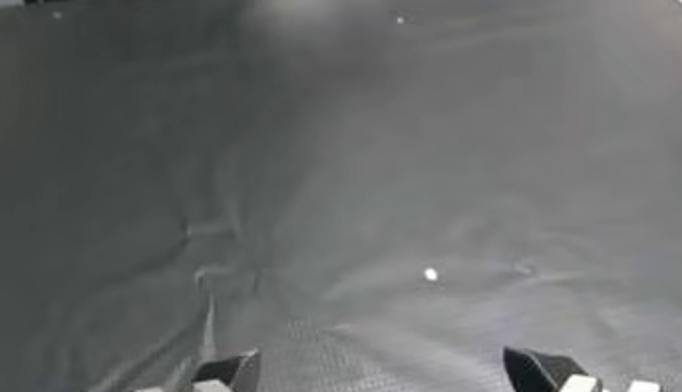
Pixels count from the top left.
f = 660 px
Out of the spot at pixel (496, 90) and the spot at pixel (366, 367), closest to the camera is the spot at pixel (366, 367).
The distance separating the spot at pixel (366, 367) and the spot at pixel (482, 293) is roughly seven centimetres.
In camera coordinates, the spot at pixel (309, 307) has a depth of thirty-one centimetres.
